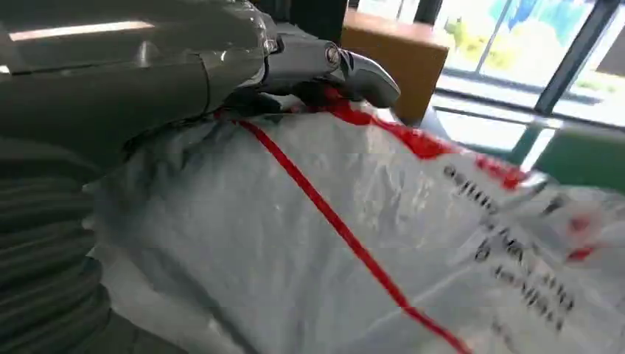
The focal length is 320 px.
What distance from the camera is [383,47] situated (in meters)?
0.40

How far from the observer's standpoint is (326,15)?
31.1 cm

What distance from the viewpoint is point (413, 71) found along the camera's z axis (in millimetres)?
405

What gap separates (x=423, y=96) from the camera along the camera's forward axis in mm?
413

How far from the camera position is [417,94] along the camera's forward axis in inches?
16.23

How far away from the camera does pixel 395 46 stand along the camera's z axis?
39.9cm

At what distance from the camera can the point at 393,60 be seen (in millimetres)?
403

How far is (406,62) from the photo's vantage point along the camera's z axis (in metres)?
0.40

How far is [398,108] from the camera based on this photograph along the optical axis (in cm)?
41.8
